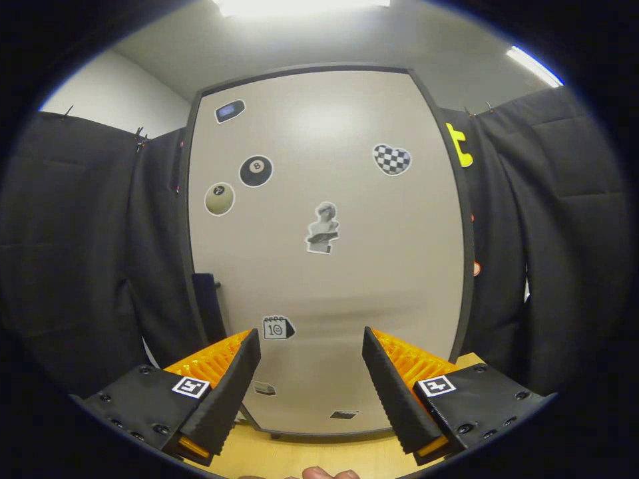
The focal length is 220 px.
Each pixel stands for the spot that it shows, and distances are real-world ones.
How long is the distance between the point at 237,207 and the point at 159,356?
1311 millimetres

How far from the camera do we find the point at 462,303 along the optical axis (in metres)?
0.227

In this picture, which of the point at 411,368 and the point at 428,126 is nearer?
the point at 411,368

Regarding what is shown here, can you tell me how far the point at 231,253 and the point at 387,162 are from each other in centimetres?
22.7

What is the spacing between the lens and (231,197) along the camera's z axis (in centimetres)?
24.5

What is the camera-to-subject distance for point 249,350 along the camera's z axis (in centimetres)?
12.1

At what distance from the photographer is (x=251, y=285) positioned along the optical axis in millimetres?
248

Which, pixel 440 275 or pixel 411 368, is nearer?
pixel 411 368

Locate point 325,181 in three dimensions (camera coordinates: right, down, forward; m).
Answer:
(0.008, -0.075, 0.237)

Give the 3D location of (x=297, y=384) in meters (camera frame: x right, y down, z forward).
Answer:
(-0.031, 0.249, 0.252)

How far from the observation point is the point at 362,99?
0.748 feet

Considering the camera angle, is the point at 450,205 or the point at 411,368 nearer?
the point at 411,368

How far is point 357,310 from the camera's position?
0.241 meters

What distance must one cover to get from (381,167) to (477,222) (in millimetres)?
810

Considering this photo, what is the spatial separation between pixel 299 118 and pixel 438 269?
0.277m

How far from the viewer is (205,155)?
0.806 ft

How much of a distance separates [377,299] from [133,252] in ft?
3.770

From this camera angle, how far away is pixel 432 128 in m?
0.222

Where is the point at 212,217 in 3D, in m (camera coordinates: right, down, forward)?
(-0.137, -0.032, 0.248)

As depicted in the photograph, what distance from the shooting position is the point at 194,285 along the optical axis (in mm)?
216

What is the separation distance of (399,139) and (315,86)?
5.86 inches
